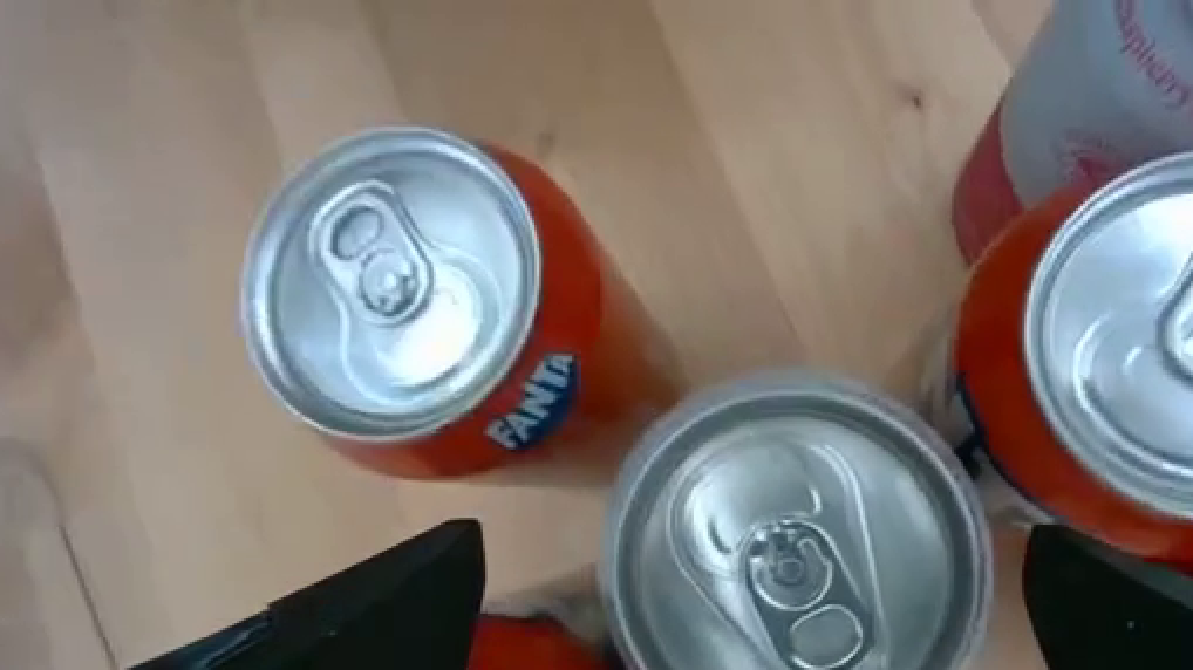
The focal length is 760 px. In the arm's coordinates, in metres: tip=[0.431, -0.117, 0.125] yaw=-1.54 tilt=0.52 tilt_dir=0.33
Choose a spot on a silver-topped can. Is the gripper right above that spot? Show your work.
Silver-topped can: at (800, 563)
Going straight down, the gripper lands at: (734, 562)
Gap right in the image ≈ 0.009 m
Gap up in the image ≈ 0.000 m
Image right, in the arm's axes = (cos(yaw), sin(yaw)) = (cos(-1.54), sin(-1.54)) = (0.031, -1.000)
Image up, in the arm's axes = (-sin(yaw), cos(yaw)) = (1.000, 0.031)
Move = gap right × image right + gap up × image up = 0.009 × (0.031, -1.000) + 0.000 × (1.000, 0.031) = (0.000, -0.009) m
New position = tip + move = (0.431, -0.117) + (0.000, -0.009) = (0.431, -0.126) m
Distance to move = √(0.000² + (-0.009)²) = 0.009 m
Lined up (within 0.02 m)? 0.009 < 0.02, so yes
